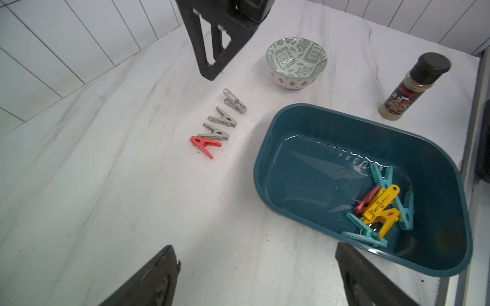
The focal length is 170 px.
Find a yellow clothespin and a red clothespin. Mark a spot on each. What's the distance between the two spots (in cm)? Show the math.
Yellow clothespin: pixel (385, 196), depth ≈ 23.4 cm
Red clothespin: pixel (363, 203), depth ≈ 24.8 cm
Difference in the image plane ≈ 2.4 cm
Depth difference = 24.8 − 23.4 = 1.4 cm
Straight-line distance = √(difference in the image plane² + depth difference²) = √(2.4² + 1.4²) = 2.8 cm
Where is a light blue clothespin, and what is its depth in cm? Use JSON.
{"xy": [368, 237], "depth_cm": 22.7}
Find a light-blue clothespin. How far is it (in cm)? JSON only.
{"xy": [405, 220], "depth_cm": 23.5}
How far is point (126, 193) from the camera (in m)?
0.27
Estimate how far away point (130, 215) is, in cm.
25.2
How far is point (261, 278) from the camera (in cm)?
21.9
